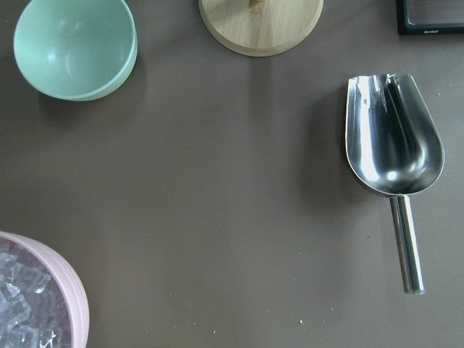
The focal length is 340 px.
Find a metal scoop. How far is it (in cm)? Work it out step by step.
Position in the image: (394, 138)
Opposite edges: (374, 190), (444, 162)
Size in the image = sqrt((444 - 374)^2 + (190 - 162)^2) = 75 px
True size ≈ 7.4 cm
Distance from the camera = focal length * true size / size in the image = 340 * 7.4 / 75 = 33.5 cm
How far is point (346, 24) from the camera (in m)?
0.401
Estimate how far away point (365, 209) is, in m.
0.380
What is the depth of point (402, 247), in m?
0.327
